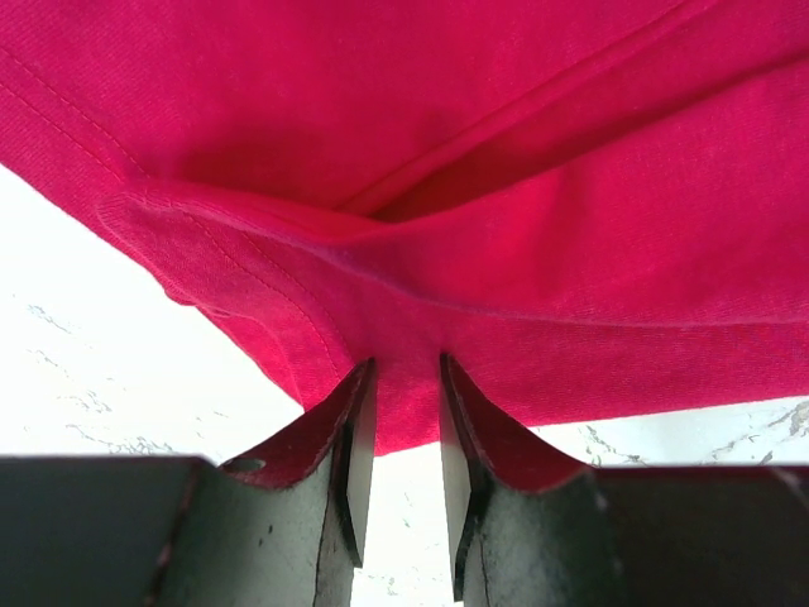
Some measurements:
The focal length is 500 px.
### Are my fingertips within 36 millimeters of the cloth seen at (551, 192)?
no

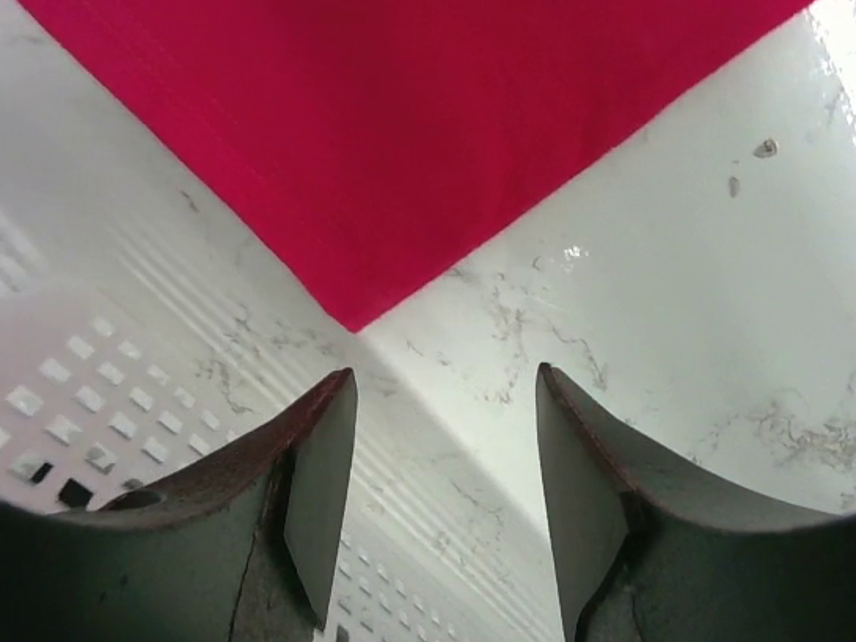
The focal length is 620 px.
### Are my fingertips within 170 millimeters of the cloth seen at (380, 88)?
yes

